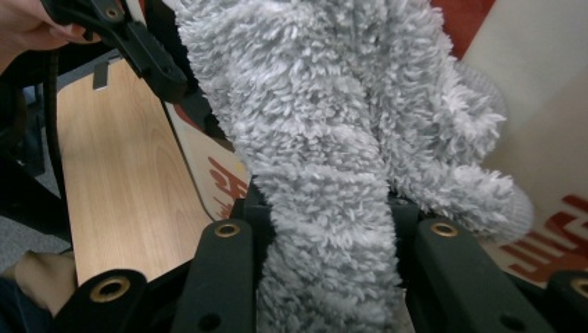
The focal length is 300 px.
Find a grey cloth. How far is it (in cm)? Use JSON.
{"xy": [326, 151], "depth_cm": 7.2}
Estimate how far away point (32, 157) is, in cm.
114.4
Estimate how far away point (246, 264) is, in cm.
6.1
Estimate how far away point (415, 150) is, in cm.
7.7
